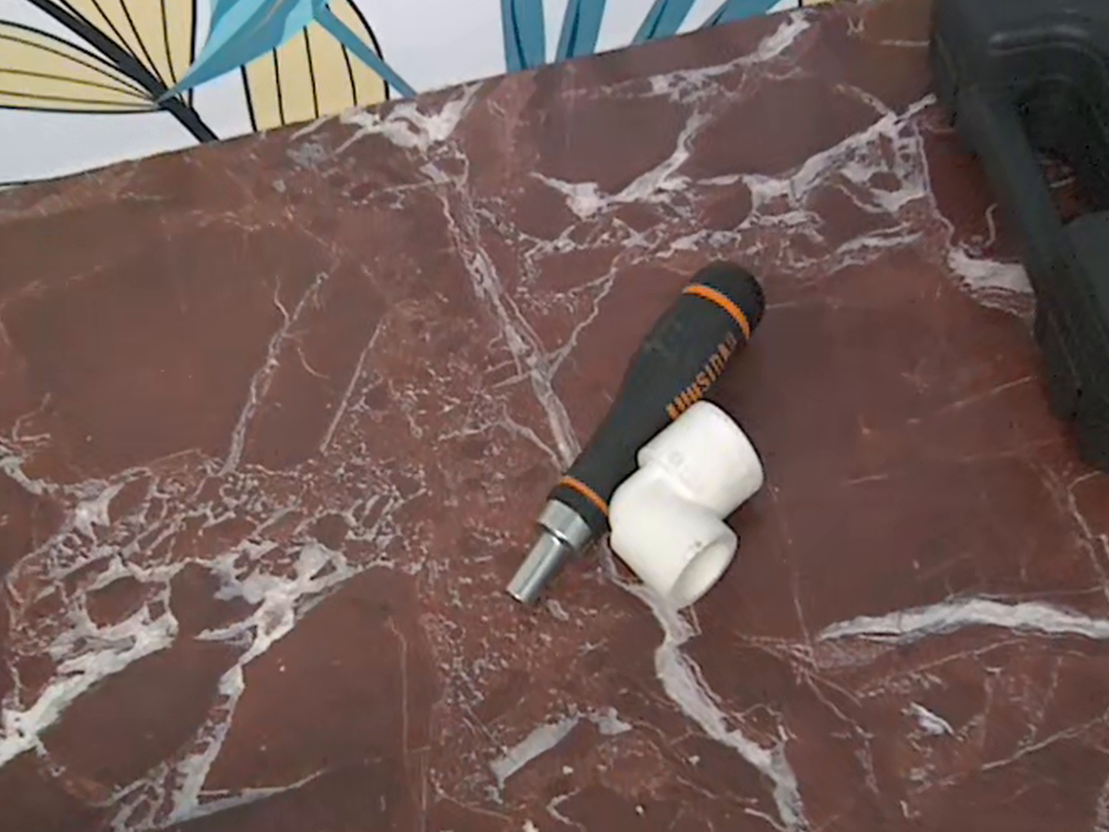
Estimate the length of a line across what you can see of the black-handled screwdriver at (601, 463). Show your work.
Real size ≈ 14.8 cm
Opposite edges: (508, 587), (746, 270)
Size in pixels = √((746 - 508)² + (587 - 270)²) = 396 px
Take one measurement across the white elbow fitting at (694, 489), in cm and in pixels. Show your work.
Real size ≈ 6.2 cm
Opposite edges: (641, 577), (736, 423)
Size in pixels = √((736 - 641)² + (577 - 423)²) = 181 px
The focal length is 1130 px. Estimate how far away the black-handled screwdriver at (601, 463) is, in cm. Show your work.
Depth = focal length · real size / size in pixels = 1130 · 14.8 / 396 = 42.2 cm
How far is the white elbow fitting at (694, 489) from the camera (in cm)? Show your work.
Depth = focal length · real size / size in pixels = 1130 · 6.2 / 181 = 38.7 cm
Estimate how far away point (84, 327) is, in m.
0.532
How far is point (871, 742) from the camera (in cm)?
37.9
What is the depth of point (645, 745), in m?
0.389
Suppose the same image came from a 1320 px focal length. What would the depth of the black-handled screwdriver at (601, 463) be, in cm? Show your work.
Depth = focal length · real size / size in pixels = 1320 · 14.8 / 396 = 49.3 cm
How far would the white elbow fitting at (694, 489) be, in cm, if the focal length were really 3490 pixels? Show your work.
Depth = focal length · real size / size in pixels = 3490 · 6.2 / 181 = 119.5 cm
